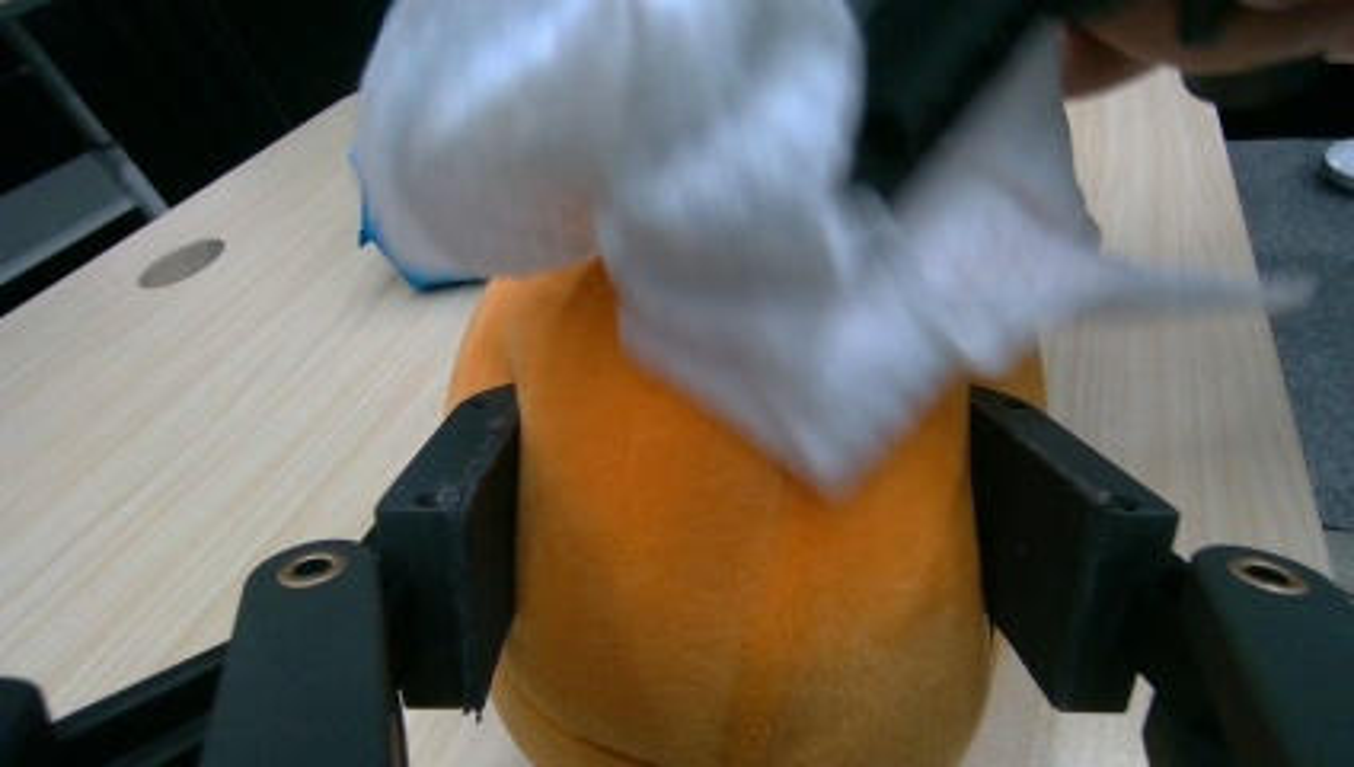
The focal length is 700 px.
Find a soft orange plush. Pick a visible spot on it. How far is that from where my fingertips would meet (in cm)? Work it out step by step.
Where the fingertips would meet: pixel (736, 430), depth ≈ 11.4 cm
Soft orange plush: pixel (748, 631), depth ≈ 7.3 cm
Forward = object depth − fingertip depth = 7.3 − 11.4 = -4.1 cm
Right of the fingertips ≈ -0.2 cm
Down from the fingertips ≈ 1.9 cm
Total distance = √(forward² + right² + down²) = √((-4.1)² + (-0.2)² + 1.9²) = 4.5 cm
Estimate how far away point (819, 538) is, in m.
0.074
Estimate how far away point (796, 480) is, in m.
0.074
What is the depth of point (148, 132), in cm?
166.8
